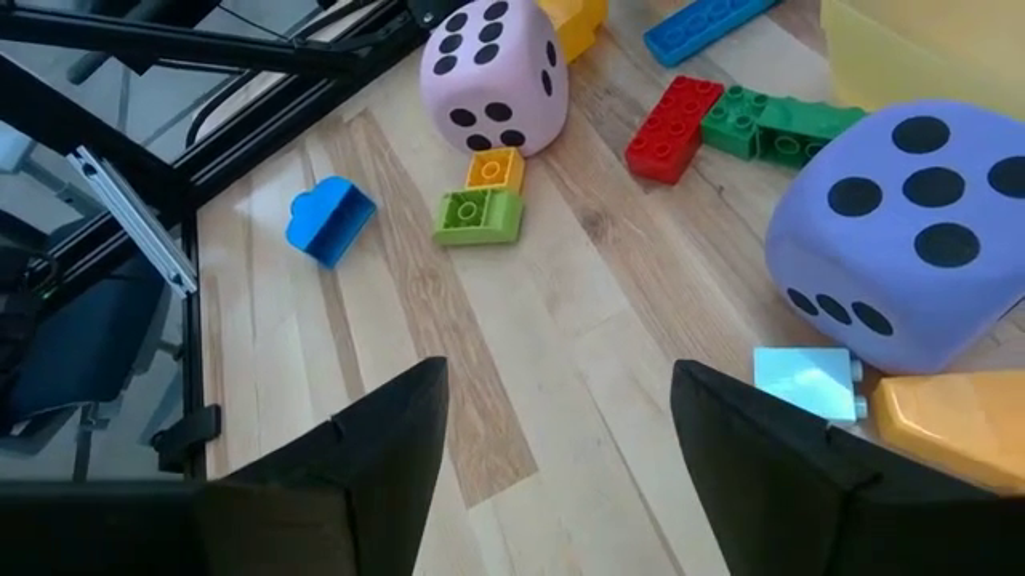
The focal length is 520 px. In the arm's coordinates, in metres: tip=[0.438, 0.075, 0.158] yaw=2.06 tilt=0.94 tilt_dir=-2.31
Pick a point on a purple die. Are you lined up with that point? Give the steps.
Purple die: pixel (905, 240)
Going straight down, the gripper lands at: (688, 489)
Error right in the picture ≈ 0.094 m
Error up in the picture ≈ 0.064 m
Picture right, in the arm's axes = (cos(yaw), sin(yaw)) = (cos(2.06), sin(2.06)) = (-0.470, 0.883)
Picture up, in the arm's axes = (-sin(yaw), cos(yaw)) = (-0.883, -0.470)
Move = error right × picture right + error up × picture up = 0.094 × (-0.470, 0.883) + 0.064 × (-0.883, -0.470) = (-0.101, 0.053) m
Goal = tip + move = (0.438, 0.075) + (-0.101, 0.053) = (0.337, 0.128) m
Length of the move = √((-0.101)² + 0.053²) = 0.114 m
Lined up (within 0.02 m)? 0.114 ≥ 0.02, so no
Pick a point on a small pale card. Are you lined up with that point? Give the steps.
Small pale card: pixel (806, 381)
Going straight down, the gripper lands at: (688, 489)
Error right in the picture ≈ 0.060 m
Error up in the picture ≈ 0.040 m
Picture right, in the arm's axes = (cos(yaw), sin(yaw)) = (cos(2.06), sin(2.06)) = (-0.470, 0.883)
Picture up, in the arm's axes = (-sin(yaw), cos(yaw)) = (-0.883, -0.470)
Move = error right × picture right + error up × picture up = 0.060 × (-0.470, 0.883) + 0.040 × (-0.883, -0.470) = (-0.064, 0.034) m
Goal = tip + move = (0.438, 0.075) + (-0.064, 0.034) = (0.374, 0.109) m
Length of the move = √((-0.064)² + 0.034²) = 0.072 m
Lined up (within 0.02 m)? 0.072 ≥ 0.02, so no
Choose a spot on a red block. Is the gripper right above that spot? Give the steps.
Red block: pixel (673, 125)
Going straight down, the gripper lands at: (688, 489)
Error right in the picture ≈ 0.026 m, ignoring height (the point only appears left of the landing spot because of the viewpoint)
Error up in the picture ≈ 0.200 m
Picture right, in the arm's axes = (cos(yaw), sin(yaw)) = (cos(2.06), sin(2.06)) = (-0.470, 0.883)
Picture up, in the arm's axes = (-sin(yaw), cos(yaw)) = (-0.883, -0.470)
Move = error right × picture right + error up × picture up = 0.026 × (-0.470, 0.883) + 0.200 × (-0.883, -0.470) = (-0.189, -0.071) m
Goal = tip + move = (0.438, 0.075) + (-0.189, -0.071) = (0.249, 0.004) m
Length of the move = √((-0.189)² + (-0.071)²) = 0.202 m
Lined up (within 0.02 m)? 0.202 ≥ 0.02, so no
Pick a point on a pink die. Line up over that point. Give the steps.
Pink die: pixel (494, 72)
Going straight down, the gripper lands at: (688, 489)
Error right in the picture ≈ -0.064 m
Error up in the picture ≈ 0.225 m
Picture right, in the arm's axes = (cos(yaw), sin(yaw)) = (cos(2.06), sin(2.06)) = (-0.470, 0.883)
Picture up, in the arm's axes = (-sin(yaw), cos(yaw)) = (-0.883, -0.470)
Move = error right × picture right + error up × picture up = -0.064 × (-0.470, 0.883) + 0.225 × (-0.883, -0.470) = (-0.169, -0.162) m
Goal = tip + move = (0.438, 0.075) + (-0.169, -0.162) = (0.269, -0.087) m
Length of the move = √((-0.169)² + (-0.162)²) = 0.234 m
Lined up already (within 0.02 m)? 0.234 ≥ 0.02, so no
